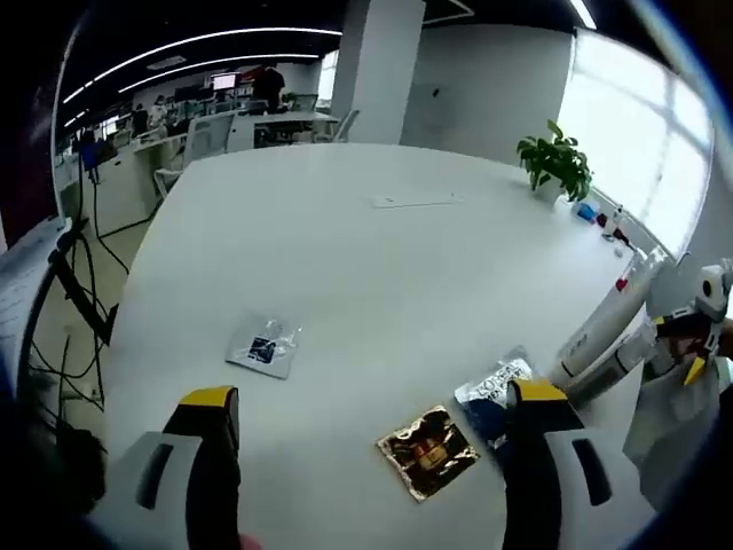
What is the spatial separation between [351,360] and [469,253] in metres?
0.26

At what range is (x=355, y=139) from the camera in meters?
2.56

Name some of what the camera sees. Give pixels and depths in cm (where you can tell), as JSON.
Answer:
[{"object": "blue-and-silver sachet", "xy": [493, 395], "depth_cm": 18.4}, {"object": "white worktop", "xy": [389, 264], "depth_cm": 31.7}, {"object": "clear sachet", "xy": [265, 345]}, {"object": "gold sachet", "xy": [428, 452], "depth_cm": 14.7}]

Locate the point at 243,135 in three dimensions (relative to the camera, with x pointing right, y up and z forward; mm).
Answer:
(-1104, 1205, 1632)

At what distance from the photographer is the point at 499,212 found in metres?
0.55

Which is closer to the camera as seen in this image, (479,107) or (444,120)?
(479,107)

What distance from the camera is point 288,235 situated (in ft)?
1.11

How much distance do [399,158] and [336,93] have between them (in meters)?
2.55

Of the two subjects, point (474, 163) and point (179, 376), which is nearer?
point (179, 376)

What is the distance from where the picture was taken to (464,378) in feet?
0.66

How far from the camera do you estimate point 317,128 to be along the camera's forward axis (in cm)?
272.0

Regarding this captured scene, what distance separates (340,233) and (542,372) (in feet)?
1.09

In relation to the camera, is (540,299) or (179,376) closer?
(179,376)

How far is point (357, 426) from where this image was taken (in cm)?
16.1

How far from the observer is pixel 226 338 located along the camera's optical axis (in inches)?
7.84

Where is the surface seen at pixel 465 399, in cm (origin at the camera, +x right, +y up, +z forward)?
(8.3, -10.9, 18.1)

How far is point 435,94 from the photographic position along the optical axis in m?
2.60

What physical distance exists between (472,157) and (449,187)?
788 millimetres
